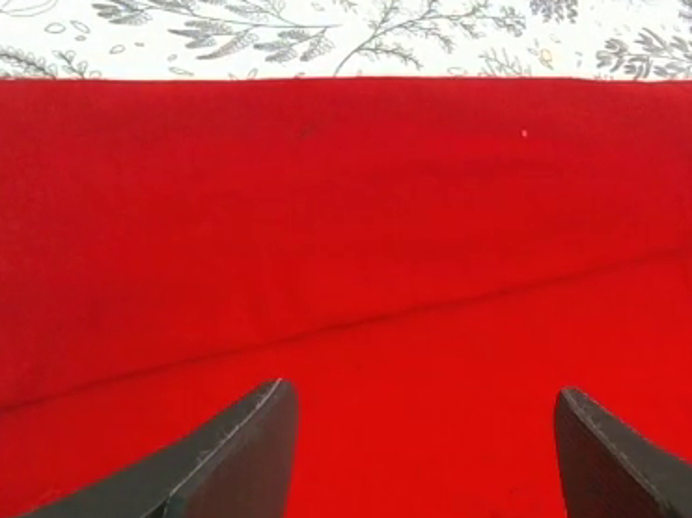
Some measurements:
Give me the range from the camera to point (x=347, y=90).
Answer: 32.7 centimetres
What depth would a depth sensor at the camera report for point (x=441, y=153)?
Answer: 34.0 centimetres
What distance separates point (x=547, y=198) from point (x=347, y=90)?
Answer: 11.5 centimetres
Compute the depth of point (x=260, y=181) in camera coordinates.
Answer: 29.8 centimetres
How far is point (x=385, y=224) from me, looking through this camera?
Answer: 31.8 centimetres
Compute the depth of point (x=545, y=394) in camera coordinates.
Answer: 34.0 centimetres
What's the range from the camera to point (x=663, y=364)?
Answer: 37.8 centimetres
